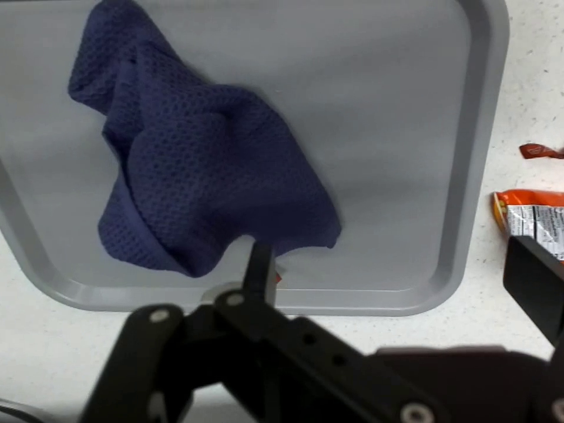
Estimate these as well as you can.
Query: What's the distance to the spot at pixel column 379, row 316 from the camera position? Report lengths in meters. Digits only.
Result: 0.417
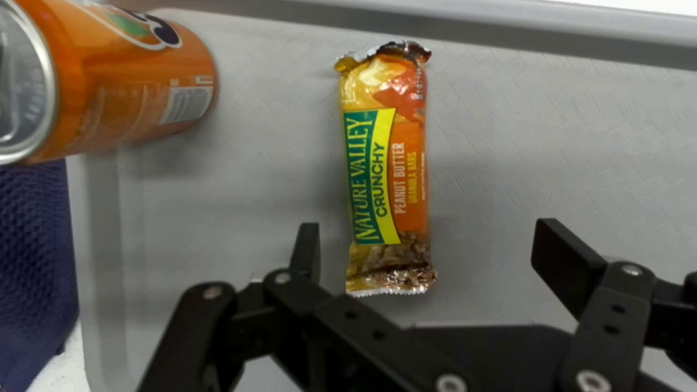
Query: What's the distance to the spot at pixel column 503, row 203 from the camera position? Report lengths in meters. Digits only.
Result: 0.211
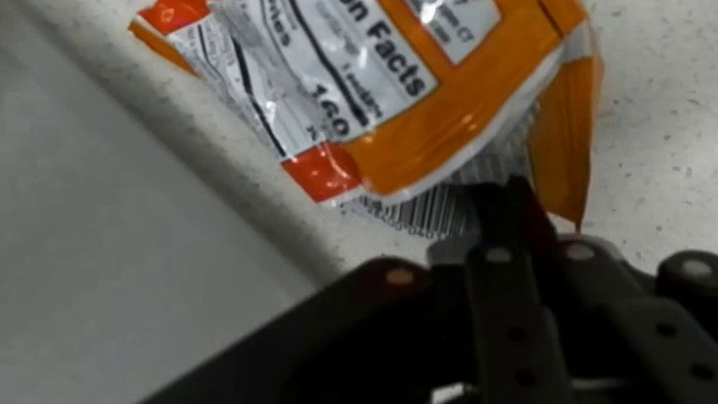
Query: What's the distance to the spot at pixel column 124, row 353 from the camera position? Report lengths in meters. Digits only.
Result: 0.270
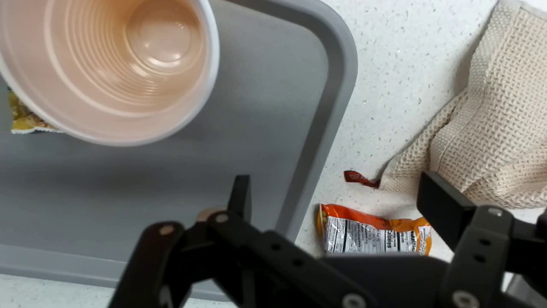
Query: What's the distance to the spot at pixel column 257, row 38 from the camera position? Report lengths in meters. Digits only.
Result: 0.250
